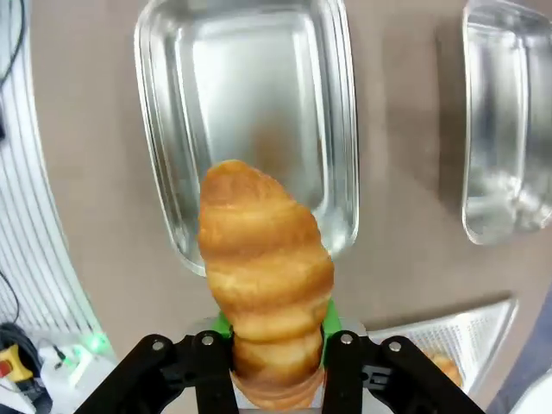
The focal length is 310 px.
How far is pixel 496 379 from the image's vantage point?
389mm

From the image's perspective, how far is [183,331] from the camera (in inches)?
12.14

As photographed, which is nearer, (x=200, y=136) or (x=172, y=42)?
(x=172, y=42)

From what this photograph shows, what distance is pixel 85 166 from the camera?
0.238m

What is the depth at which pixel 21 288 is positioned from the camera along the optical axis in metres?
0.453

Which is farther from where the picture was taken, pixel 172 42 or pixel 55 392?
pixel 55 392

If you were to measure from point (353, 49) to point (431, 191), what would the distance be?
140 millimetres

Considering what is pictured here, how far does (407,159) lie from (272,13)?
6.27 inches

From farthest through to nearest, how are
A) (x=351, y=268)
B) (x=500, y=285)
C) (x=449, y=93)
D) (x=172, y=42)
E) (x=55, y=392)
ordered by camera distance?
(x=55, y=392)
(x=500, y=285)
(x=351, y=268)
(x=449, y=93)
(x=172, y=42)

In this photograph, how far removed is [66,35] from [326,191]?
0.861 ft

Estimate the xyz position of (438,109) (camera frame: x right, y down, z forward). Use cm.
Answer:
(13.6, -8.8, 22.9)

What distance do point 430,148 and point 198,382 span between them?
247 mm

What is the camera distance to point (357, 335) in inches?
3.99

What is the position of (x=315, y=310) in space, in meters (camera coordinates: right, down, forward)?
(0.014, 0.034, 0.106)

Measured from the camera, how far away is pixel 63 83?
0.209m

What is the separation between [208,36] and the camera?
0.201m

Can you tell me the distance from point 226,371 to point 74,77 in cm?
25.6

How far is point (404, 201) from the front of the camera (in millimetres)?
260

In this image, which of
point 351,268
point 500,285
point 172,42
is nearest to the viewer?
point 172,42

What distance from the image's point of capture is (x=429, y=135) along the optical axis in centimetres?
23.8

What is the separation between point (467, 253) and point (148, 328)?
350 millimetres

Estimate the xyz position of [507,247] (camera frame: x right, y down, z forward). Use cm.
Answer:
(26.1, 3.9, 28.5)

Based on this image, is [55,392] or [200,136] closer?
[200,136]
